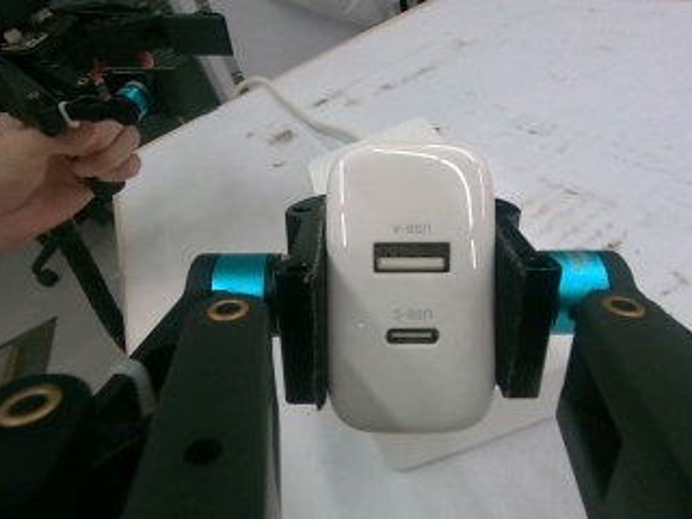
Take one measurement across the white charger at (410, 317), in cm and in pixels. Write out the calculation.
Real size ≈ 5.7 cm
Endpoints: (410, 145), (410, 431)
Apparent size = 431 - 145 = 286 px
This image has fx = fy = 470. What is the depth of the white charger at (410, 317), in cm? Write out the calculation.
Distance from the camera = focal length × real size / apparent size = 470 × 5.7 / 286 = 9.4 cm
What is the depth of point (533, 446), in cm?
16.8
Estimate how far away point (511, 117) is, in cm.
34.0
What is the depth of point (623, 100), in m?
0.31
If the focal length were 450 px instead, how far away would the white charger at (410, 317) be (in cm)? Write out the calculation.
Distance from the camera = focal length × real size / apparent size = 450 × 5.7 / 286 = 9.0 cm
